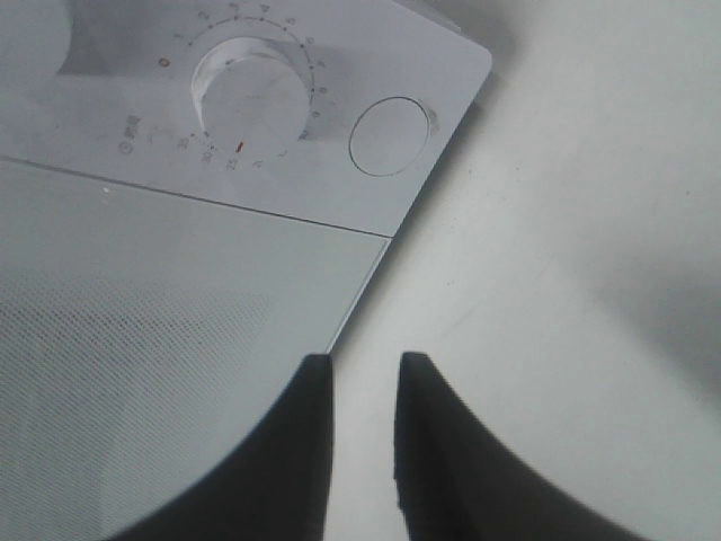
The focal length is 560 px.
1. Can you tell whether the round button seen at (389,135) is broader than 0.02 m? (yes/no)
yes
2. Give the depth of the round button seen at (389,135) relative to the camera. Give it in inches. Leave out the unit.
9.1
